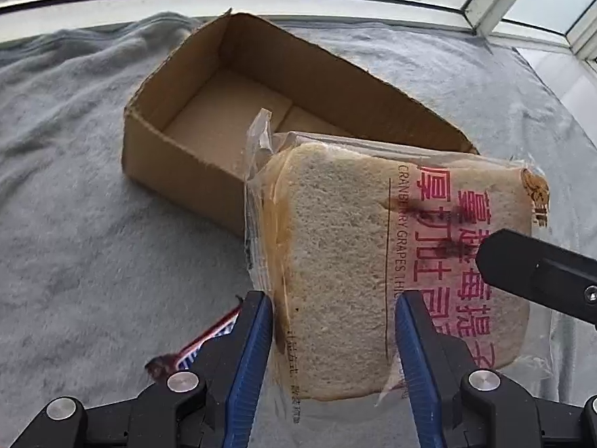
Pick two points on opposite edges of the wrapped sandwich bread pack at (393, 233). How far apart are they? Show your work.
Physical size: about 7.8 cm
Endpoints: (381, 392), (401, 146)
Size in the image = sqrt((401 - 381)^2 + (392 - 146)^2) = 247 px
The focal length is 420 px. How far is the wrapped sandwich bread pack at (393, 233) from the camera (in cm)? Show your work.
Depth = focal length * physical size / size in the image = 420 * 7.8 / 247 = 13.3 cm
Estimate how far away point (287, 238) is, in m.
0.116
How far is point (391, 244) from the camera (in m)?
0.124
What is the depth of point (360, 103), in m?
0.370
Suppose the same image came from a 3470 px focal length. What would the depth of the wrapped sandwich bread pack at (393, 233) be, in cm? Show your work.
Depth = focal length * physical size / size in the image = 3470 * 7.8 / 247 = 109.6 cm
